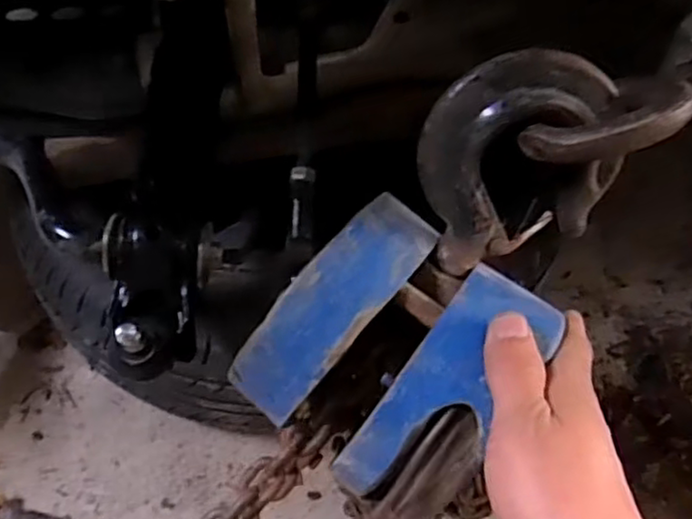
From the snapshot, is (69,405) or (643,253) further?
(643,253)

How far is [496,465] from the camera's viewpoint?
27.5 centimetres

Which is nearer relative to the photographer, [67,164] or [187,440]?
[67,164]

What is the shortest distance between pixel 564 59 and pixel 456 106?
1.87 inches

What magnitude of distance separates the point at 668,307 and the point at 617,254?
115 millimetres

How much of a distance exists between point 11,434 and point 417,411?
1.715 feet

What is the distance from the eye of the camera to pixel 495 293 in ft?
1.093

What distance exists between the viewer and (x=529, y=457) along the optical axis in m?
0.265

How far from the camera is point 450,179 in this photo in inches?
12.55

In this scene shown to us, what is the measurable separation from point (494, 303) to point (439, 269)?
0.111ft

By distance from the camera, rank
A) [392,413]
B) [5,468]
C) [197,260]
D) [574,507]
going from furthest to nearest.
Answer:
[5,468], [197,260], [392,413], [574,507]

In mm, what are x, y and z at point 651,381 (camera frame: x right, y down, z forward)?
(315, 127, 727)

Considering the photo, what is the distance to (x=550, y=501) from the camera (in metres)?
0.256

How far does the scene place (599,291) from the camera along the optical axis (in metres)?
0.805

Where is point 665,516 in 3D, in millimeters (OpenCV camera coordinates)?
(293, 238, 646)

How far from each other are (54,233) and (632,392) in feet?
1.914

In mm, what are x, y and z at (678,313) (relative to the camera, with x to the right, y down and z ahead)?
(375, 61, 797)

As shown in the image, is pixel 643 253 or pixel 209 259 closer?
pixel 209 259

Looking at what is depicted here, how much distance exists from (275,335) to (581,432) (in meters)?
0.139

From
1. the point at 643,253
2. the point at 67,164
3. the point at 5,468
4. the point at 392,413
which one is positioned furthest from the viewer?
the point at 643,253

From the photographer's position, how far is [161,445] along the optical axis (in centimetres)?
65.3

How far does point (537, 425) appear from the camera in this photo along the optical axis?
27.1cm

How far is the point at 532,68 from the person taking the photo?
11.61 inches
